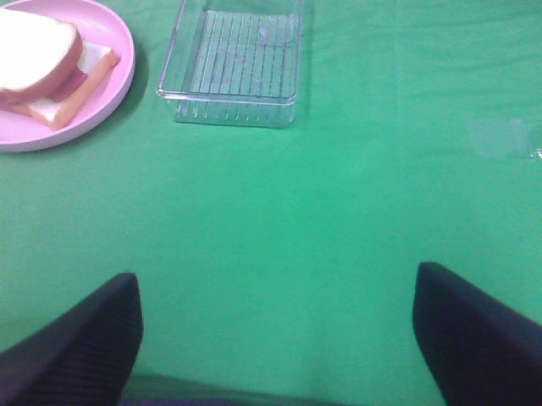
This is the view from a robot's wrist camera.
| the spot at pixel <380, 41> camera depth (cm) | 49.4 |
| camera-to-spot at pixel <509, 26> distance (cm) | 50.6 |
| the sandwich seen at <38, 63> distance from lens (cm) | 40.3 |
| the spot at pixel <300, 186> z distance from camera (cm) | 39.6 |
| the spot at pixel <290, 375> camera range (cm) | 31.5 |
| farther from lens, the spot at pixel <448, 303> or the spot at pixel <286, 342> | spot at pixel <286, 342> |
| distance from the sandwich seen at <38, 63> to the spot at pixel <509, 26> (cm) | 51.7 |
